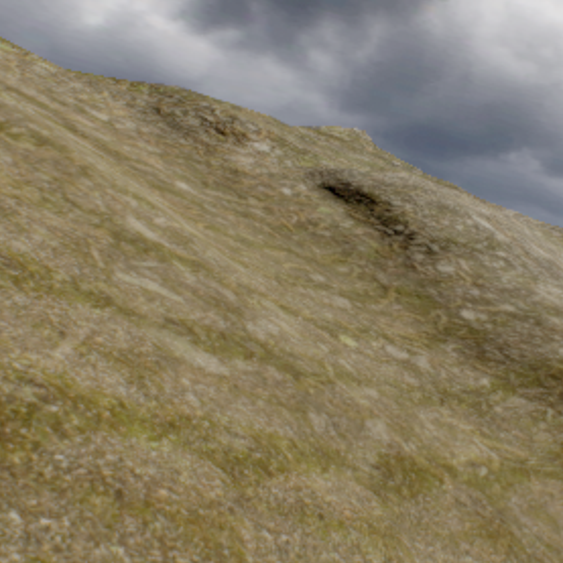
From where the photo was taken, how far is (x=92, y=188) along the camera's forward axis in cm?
1587

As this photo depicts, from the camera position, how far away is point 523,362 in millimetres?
19811

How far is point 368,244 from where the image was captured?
27.2 metres

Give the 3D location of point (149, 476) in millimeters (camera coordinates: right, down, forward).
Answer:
(-1478, 2289, 8461)

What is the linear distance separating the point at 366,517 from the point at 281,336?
562cm

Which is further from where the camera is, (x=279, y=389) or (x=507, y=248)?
(x=507, y=248)

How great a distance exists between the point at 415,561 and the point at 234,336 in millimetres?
5795

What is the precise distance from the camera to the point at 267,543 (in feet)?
28.6

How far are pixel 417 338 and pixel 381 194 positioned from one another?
14.4 m

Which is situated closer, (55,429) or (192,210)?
(55,429)

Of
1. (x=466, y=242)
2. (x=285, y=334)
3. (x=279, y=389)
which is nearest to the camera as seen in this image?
(x=279, y=389)

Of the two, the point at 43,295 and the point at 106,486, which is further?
the point at 43,295

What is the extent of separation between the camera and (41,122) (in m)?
17.8

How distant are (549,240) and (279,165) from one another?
1916 centimetres

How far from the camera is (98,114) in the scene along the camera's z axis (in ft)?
108

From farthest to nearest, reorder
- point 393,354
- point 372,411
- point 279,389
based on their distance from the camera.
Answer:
point 393,354, point 372,411, point 279,389

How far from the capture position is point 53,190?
47.6 feet

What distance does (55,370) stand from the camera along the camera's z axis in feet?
30.4

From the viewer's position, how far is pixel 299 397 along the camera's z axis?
13061mm

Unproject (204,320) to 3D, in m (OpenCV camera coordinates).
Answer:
(-1.43, 0.73, 13.72)

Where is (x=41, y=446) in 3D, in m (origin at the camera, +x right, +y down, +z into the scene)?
(-2.55, 1.78, 8.06)

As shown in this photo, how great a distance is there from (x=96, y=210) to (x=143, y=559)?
8975 millimetres

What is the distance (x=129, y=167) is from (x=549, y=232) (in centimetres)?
3228
